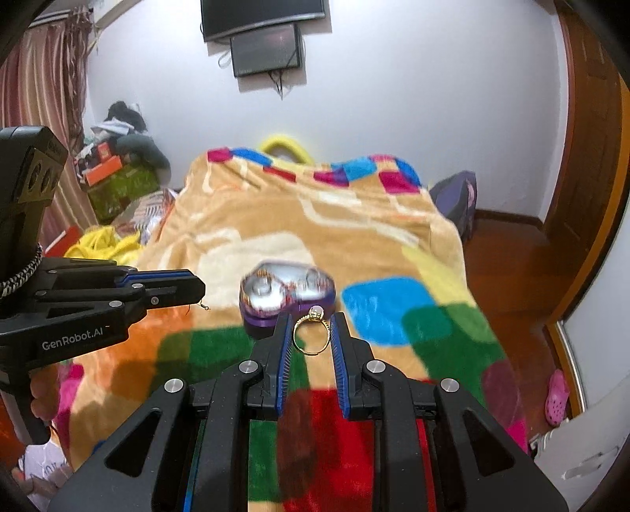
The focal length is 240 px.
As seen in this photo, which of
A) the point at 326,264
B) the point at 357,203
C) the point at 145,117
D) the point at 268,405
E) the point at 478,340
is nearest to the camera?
the point at 268,405

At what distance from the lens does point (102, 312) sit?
0.076 meters

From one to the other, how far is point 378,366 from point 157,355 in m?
0.224

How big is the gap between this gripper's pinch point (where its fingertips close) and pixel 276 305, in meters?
0.121

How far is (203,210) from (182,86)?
4.376 feet

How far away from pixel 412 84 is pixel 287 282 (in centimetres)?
140.5

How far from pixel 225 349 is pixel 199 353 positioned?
0.030 m

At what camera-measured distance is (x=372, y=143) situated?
1.306 meters

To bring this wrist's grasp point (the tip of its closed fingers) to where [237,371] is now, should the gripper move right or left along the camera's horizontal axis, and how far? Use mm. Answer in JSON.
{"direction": "left", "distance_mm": 25}

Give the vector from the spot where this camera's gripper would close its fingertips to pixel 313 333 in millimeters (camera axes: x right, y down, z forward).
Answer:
(5, 36, 106)

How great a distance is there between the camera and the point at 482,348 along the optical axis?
199 millimetres

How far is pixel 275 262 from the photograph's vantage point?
0.295 metres

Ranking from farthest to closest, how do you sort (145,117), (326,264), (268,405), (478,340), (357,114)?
1. (145,117)
2. (357,114)
3. (326,264)
4. (478,340)
5. (268,405)

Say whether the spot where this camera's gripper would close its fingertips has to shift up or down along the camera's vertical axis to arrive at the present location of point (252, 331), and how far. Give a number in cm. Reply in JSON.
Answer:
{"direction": "down", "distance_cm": 3.2}

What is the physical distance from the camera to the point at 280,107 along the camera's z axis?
48.81 inches

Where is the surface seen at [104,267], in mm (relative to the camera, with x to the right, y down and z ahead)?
(-141, 5, 125)

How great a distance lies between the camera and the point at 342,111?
1.210 metres

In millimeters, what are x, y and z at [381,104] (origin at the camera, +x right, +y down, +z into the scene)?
(422, -895, 1136)

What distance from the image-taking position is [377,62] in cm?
97.2

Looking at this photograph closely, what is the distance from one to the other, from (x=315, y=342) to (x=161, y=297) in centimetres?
14.8

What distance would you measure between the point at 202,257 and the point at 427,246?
41.5 cm

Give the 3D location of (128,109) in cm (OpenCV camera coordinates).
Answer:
(-136.5, -115.0, 119.4)

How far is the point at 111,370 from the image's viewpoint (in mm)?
165

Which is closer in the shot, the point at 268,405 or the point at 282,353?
the point at 268,405

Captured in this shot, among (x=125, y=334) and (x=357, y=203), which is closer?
(x=125, y=334)

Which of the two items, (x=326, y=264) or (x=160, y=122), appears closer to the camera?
(x=326, y=264)

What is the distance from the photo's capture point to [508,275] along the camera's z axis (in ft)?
3.334
